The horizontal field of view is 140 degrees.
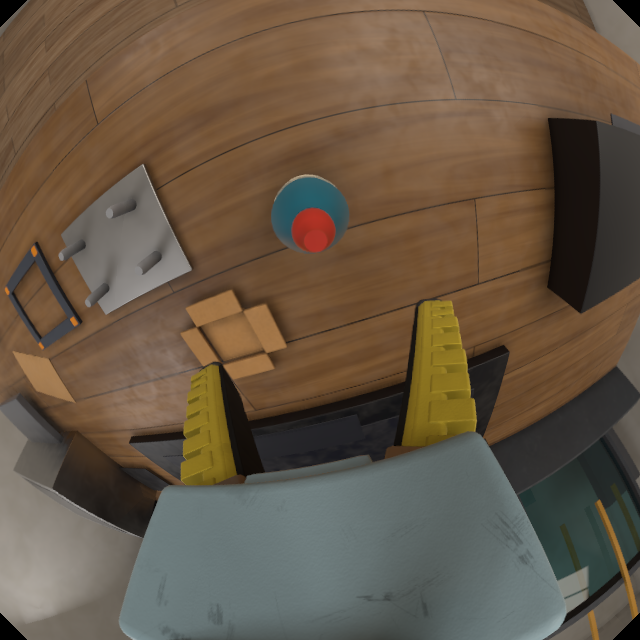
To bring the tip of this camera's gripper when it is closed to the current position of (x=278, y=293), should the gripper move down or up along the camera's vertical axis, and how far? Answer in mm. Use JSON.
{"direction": "up", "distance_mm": 55}

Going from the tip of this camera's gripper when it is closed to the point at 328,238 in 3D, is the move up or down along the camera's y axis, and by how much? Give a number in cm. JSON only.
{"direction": "up", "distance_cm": 6.4}

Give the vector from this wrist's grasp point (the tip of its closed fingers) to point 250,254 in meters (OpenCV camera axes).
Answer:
(-0.089, -0.102, 0.179)

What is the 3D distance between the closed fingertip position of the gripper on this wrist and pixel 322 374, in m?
0.312

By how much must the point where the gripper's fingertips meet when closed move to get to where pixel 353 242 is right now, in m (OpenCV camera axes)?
(0.042, -0.117, 0.180)

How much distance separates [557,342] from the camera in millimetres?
472

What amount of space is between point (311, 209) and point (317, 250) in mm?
31

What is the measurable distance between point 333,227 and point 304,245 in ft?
0.067

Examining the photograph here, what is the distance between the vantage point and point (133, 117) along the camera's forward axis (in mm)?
194

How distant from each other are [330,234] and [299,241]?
18mm

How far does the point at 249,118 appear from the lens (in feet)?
0.737

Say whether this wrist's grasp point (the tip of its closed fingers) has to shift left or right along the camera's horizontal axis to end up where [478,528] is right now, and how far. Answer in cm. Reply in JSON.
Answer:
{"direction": "right", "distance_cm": 2.4}

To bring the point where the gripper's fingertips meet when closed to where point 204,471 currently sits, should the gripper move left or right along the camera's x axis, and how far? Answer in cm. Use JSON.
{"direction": "left", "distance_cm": 3.6}

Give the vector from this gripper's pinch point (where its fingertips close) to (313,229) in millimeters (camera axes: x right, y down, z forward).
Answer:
(-4, -66, -10)

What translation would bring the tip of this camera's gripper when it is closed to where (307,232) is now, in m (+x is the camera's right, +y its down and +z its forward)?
(-0.007, -0.064, -0.009)

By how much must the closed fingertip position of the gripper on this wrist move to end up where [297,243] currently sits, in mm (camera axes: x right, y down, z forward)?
(-14, -64, 9)

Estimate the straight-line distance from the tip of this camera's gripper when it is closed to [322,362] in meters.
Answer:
0.292

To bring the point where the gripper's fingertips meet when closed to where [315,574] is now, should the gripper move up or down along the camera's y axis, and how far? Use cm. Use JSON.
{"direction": "down", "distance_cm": 2.1}

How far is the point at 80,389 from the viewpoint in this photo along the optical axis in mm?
442

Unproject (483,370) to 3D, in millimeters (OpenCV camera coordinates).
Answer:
(321, 99, 438)
